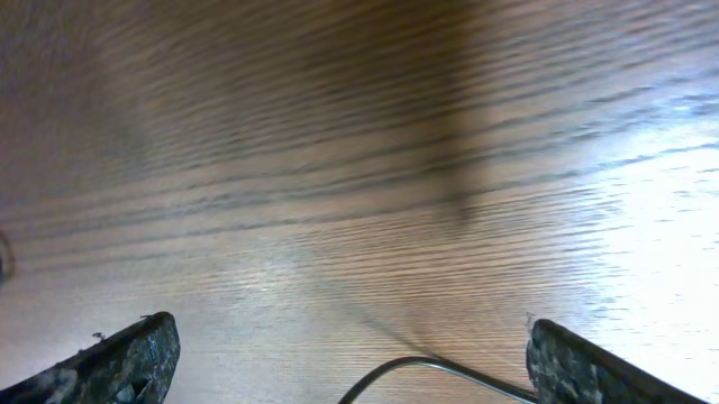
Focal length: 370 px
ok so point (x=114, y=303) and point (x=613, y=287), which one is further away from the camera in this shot point (x=114, y=303)
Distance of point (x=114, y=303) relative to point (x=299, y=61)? 0.174 meters
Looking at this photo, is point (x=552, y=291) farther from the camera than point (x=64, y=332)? no
